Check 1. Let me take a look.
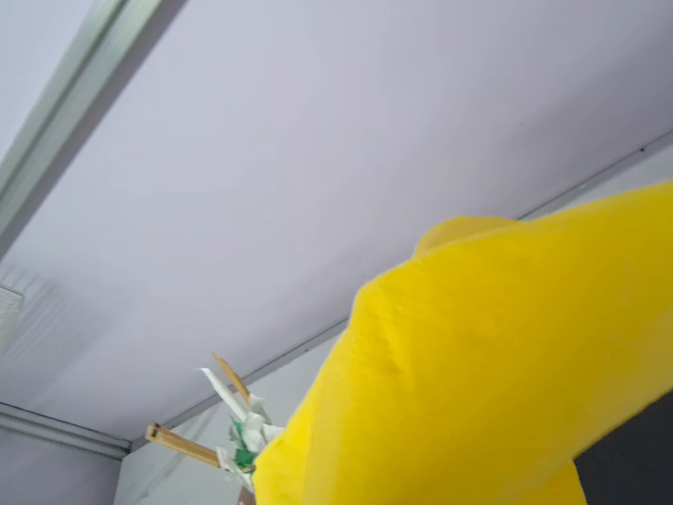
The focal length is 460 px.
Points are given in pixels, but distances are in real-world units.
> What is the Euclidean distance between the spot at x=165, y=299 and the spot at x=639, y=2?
54 cm.
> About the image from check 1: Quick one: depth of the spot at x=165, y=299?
57 cm.
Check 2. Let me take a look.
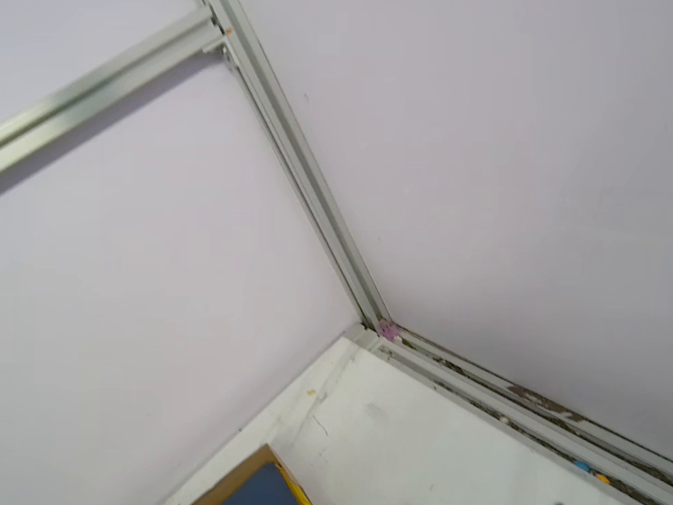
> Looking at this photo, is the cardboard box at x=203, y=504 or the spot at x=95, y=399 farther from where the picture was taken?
The spot at x=95, y=399.
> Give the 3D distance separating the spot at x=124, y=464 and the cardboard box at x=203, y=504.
15 cm.
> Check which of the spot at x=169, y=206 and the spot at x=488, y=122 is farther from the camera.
The spot at x=169, y=206.
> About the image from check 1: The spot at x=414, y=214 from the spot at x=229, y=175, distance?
20 cm.
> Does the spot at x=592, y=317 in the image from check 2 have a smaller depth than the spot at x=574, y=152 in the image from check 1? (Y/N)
Y.
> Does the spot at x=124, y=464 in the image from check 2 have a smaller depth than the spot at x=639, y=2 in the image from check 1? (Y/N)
N.
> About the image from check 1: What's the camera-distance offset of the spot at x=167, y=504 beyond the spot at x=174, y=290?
13 cm.
